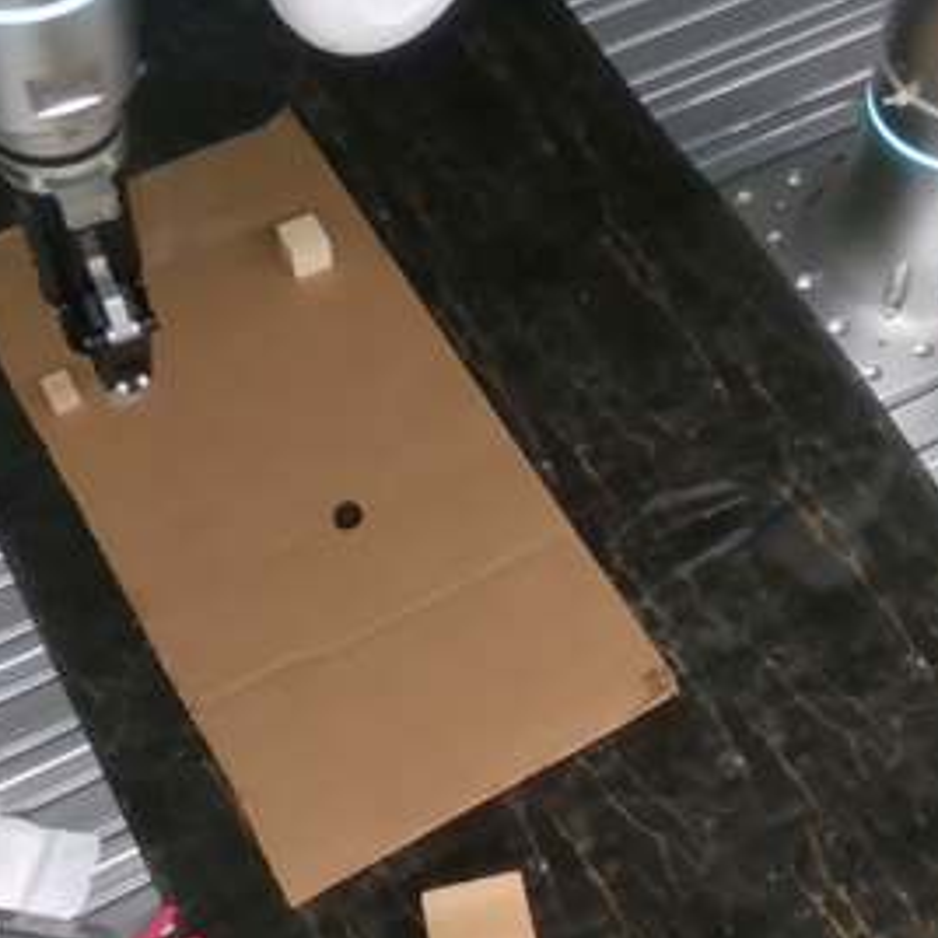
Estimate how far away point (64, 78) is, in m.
0.743
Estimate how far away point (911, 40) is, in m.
1.020
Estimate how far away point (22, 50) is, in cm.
72.2
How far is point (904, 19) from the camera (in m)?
1.022
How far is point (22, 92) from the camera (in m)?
0.743
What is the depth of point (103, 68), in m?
0.754
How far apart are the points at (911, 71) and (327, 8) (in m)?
0.506
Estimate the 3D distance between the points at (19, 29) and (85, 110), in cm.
5.9
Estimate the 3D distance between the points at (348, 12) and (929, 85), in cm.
49.8
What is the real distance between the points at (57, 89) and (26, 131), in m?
0.031
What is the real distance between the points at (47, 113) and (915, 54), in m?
0.550
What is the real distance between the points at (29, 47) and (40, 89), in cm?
2.4
